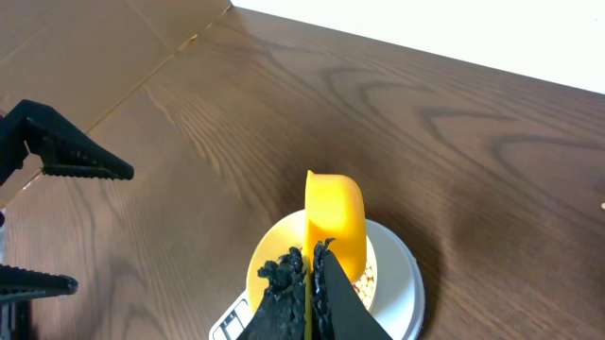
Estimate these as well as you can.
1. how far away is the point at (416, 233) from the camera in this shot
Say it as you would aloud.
thirty-two centimetres
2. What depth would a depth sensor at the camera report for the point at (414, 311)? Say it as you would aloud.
twenty-six centimetres
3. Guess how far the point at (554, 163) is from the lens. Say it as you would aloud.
thirty-one centimetres
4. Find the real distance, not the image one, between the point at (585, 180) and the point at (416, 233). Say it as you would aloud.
sixteen centimetres
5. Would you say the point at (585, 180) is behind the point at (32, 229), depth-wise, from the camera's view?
nope
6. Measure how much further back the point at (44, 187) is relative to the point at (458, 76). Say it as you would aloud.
thirty-two centimetres
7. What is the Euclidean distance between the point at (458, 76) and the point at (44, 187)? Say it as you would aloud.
ninety-one centimetres
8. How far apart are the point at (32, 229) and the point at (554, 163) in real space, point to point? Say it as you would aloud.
ninety-one centimetres
